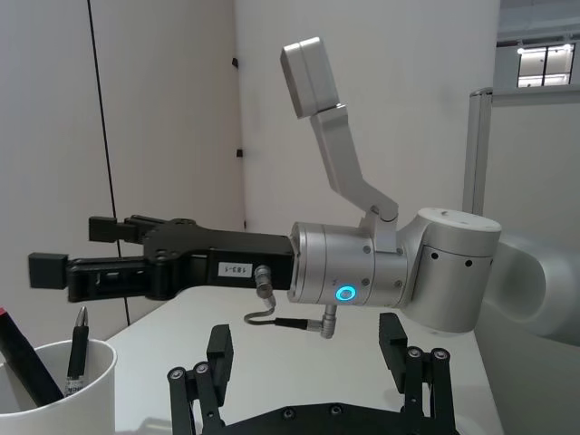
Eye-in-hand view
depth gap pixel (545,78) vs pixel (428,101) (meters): 2.582
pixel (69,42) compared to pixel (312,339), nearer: pixel (69,42)
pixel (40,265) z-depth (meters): 0.190
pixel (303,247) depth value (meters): 0.235
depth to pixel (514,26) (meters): 3.261
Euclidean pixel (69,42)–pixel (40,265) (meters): 0.366
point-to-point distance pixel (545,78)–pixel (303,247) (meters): 4.061
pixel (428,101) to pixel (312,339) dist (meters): 0.507
